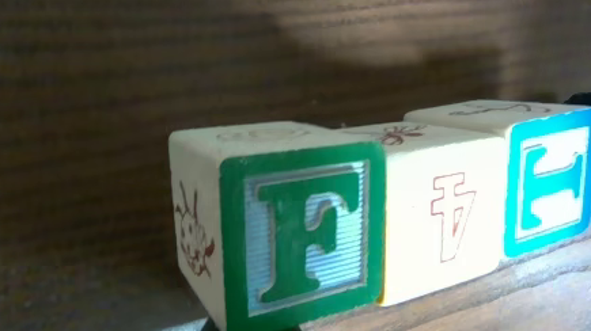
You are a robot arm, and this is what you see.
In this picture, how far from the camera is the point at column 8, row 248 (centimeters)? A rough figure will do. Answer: About 8 cm.
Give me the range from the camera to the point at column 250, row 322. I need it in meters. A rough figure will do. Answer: About 0.07 m.
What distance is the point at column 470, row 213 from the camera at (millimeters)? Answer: About 88 mm.
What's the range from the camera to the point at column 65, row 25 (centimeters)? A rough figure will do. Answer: About 7 cm.
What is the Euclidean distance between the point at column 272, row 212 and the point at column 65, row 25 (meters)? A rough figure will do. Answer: About 0.05 m.
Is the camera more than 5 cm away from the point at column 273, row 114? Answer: Yes.
